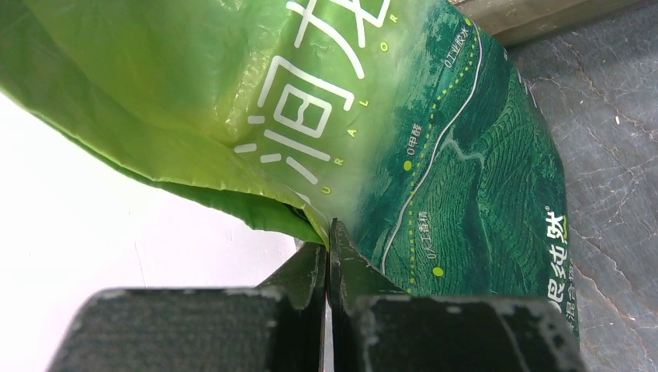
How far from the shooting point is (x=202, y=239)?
0.513 metres

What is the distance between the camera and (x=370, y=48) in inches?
6.27

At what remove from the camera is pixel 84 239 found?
0.429 m

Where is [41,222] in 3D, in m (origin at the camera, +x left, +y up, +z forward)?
(0.359, -0.044, 0.407)

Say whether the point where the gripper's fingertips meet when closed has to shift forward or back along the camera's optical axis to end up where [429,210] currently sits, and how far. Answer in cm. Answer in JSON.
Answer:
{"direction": "forward", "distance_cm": 1.9}

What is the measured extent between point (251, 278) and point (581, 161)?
1.545 ft

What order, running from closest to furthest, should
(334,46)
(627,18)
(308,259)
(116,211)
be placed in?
(308,259), (334,46), (627,18), (116,211)

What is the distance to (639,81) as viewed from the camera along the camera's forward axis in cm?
22.1

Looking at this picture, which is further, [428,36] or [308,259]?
[428,36]

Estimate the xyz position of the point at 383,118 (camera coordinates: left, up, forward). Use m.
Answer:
(-0.024, 0.033, 0.164)

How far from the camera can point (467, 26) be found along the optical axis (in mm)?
174

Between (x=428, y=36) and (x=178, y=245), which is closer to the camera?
(x=428, y=36)

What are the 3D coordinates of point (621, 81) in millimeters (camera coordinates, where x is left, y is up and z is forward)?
(-197, 72, 228)

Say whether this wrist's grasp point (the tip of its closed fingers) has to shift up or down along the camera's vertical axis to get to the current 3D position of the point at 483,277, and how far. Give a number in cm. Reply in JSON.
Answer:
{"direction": "down", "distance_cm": 2.7}

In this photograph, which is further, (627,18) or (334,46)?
(627,18)

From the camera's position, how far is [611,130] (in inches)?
9.27

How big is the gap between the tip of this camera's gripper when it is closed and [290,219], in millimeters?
31

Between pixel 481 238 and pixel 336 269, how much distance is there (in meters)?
0.110

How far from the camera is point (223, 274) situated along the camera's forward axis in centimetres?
52.4

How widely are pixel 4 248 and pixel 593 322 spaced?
60.0 cm

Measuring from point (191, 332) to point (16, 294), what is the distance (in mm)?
511

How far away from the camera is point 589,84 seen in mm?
241

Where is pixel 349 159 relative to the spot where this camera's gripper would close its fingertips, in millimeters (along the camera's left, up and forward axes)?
(-9, 32, 9)

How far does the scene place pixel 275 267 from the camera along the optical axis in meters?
0.577

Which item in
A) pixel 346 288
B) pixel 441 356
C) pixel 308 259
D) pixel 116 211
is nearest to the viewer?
pixel 441 356

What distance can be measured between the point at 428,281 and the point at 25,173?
493 mm

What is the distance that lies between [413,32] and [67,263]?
48.1 cm
